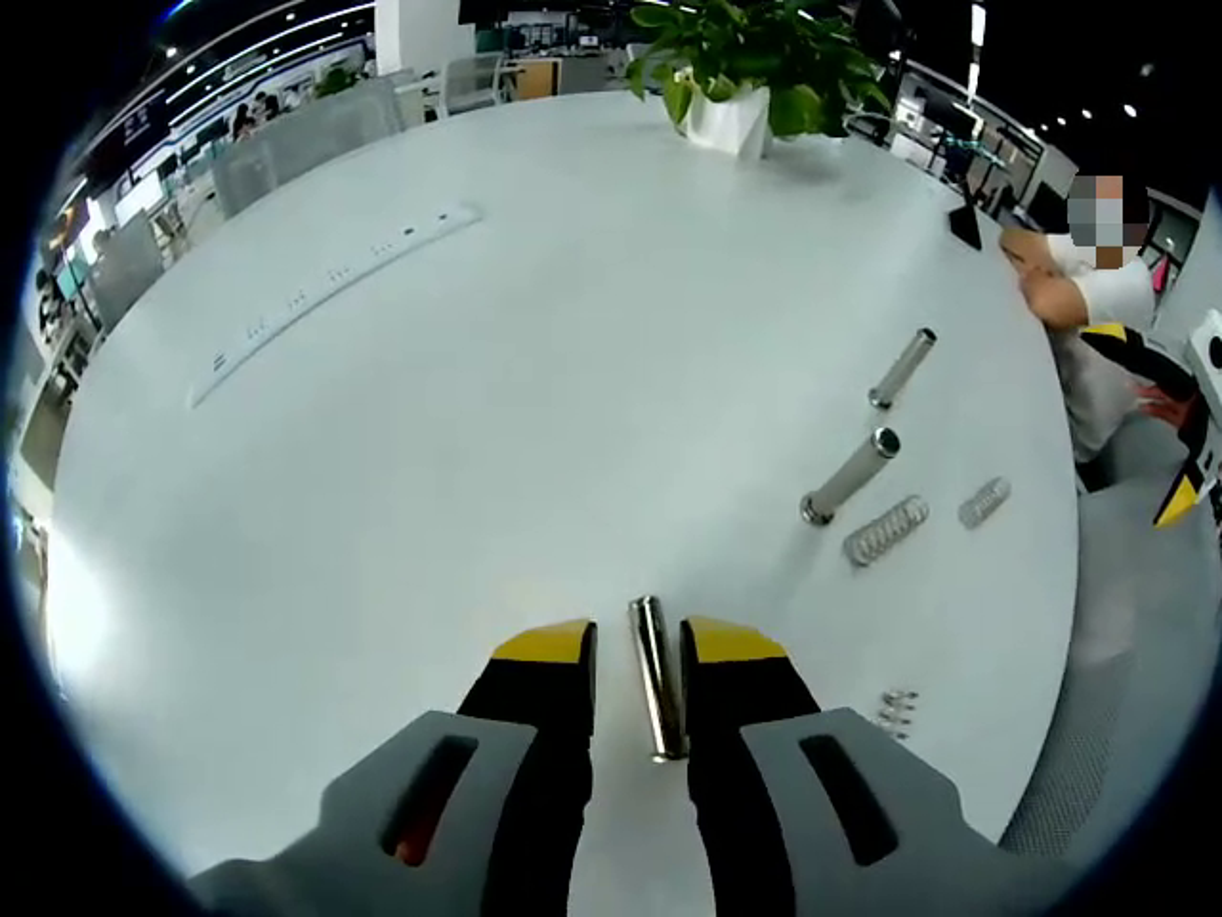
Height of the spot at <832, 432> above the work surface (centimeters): 0
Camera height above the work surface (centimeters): 15
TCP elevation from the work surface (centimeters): 2
